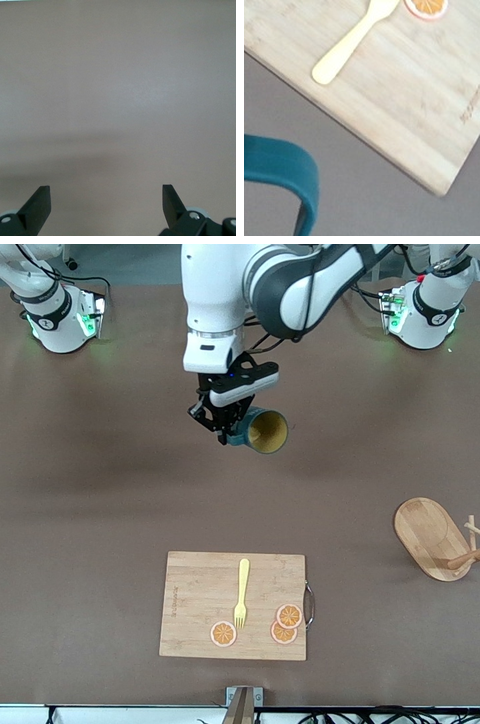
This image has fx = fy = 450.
Please report the distance between the lens and the thin handle at (295, 180).
Answer:
Relative to the camera, the thin handle at (295, 180) sits at a depth of 11.8 cm.
How far away does the board at (413, 83) sit from the point where this was shot?
Answer:
The scene depth at the board at (413, 83) is 51.5 cm.
From this vantage point, how far off is the surface at (378, 134)?
Answer:
From the viewpoint of this photo, the surface at (378, 134) is 48.8 cm away.
